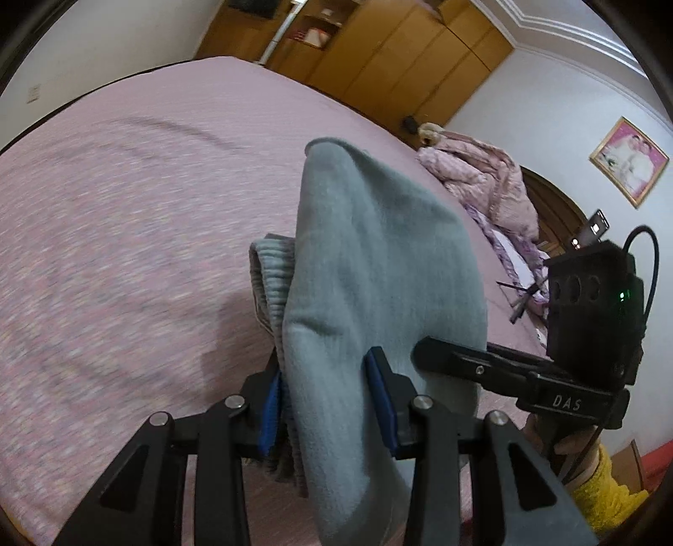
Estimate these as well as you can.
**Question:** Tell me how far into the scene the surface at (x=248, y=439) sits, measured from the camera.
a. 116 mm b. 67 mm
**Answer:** b

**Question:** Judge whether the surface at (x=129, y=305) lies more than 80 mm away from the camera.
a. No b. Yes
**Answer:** b

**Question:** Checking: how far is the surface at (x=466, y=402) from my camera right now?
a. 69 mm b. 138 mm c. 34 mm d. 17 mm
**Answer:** b

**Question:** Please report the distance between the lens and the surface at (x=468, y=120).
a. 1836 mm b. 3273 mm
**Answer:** a

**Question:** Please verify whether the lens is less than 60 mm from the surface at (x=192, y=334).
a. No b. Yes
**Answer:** a

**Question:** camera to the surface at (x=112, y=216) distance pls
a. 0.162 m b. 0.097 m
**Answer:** a

